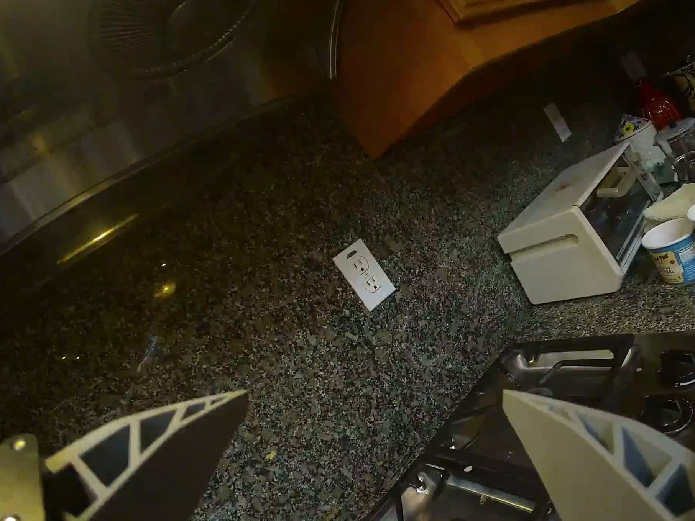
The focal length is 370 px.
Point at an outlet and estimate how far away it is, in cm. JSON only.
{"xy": [363, 271], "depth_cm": 65.3}
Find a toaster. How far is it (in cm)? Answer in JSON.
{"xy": [570, 245], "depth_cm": 67.9}
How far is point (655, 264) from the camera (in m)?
0.597
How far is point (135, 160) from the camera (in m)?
0.453
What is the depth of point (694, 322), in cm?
47.4
